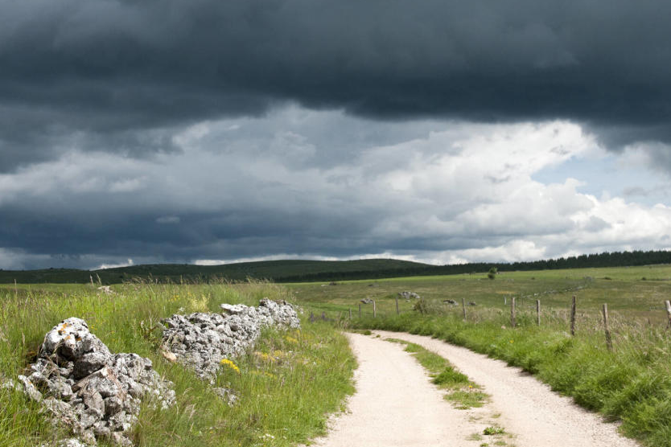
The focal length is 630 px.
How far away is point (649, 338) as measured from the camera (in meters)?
18.6

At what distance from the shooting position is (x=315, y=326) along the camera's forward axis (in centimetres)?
3154

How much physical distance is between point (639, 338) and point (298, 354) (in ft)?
32.9

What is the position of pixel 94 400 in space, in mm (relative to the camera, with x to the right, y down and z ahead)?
(-3342, 2456, 8845)

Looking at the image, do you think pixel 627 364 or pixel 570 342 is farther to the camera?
pixel 570 342

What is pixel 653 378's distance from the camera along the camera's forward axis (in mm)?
13663

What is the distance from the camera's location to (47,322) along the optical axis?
35.1 feet

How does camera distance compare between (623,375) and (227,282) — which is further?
(227,282)

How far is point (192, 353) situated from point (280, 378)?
2.47m

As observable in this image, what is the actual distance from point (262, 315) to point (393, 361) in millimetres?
6435

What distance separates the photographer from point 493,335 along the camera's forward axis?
29.0 metres

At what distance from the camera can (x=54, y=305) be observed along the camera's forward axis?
14198 mm

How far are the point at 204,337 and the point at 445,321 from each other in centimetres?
2674

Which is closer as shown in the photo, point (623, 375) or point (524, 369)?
point (623, 375)

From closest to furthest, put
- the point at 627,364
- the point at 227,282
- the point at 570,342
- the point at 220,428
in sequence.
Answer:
the point at 220,428, the point at 627,364, the point at 570,342, the point at 227,282

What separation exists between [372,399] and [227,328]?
170 inches

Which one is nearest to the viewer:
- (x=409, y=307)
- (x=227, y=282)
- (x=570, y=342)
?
(x=570, y=342)

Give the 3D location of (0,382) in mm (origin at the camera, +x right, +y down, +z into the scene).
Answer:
(-4463, 2113, 8474)

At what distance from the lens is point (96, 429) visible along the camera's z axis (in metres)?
8.68

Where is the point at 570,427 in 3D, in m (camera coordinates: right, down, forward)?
(4.86, 4.22, 13.31)

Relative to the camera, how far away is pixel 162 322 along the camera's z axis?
14883 mm

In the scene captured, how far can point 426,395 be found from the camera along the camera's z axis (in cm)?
1749

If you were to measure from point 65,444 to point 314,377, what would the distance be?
9.46 metres
